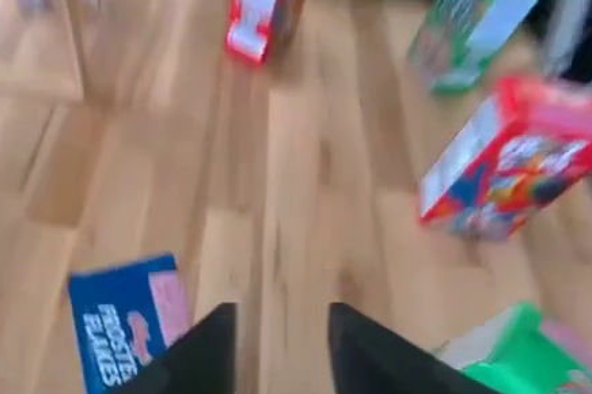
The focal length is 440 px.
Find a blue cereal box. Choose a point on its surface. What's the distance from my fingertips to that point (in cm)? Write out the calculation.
Where the fingertips would meet: at (289, 325), depth ≈ 11.0 cm
Blue cereal box: at (129, 305), depth ≈ 16.0 cm
Ahead = object depth - fingertip depth = 16.0 - 11.0 = 5.0 cm
Right of the fingertips ≈ -5.3 cm
Down from the fingertips ≈ 0.2 cm
Straight-line distance = sqrt(ahead^2 + right^2 + down^2) = sqrt(5.0^2 + (-5.3)^2 + 0.2^2) = 7.3 cm
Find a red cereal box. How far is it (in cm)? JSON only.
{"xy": [546, 129], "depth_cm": 26.3}
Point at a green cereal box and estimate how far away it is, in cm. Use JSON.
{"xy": [467, 27], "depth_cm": 38.7}
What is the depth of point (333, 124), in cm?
40.2
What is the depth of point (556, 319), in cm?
34.0
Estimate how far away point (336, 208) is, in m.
0.357
